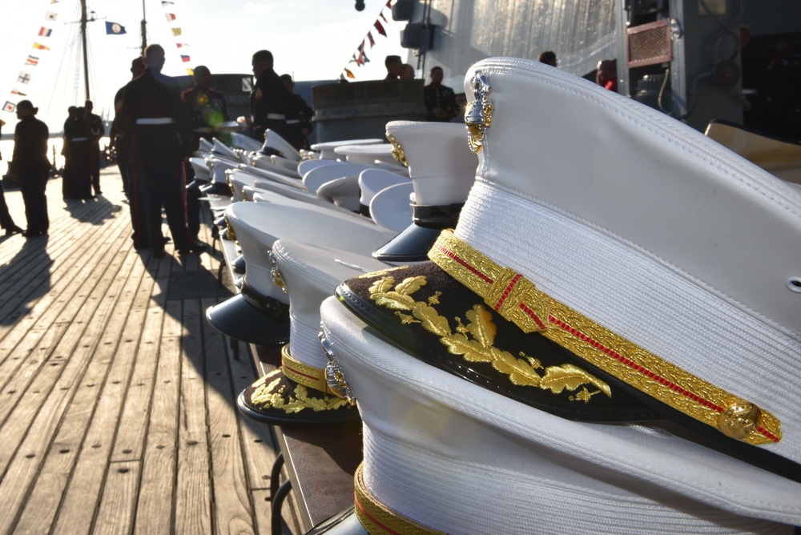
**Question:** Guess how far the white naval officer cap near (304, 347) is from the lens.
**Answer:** That's 115.3 centimetres.

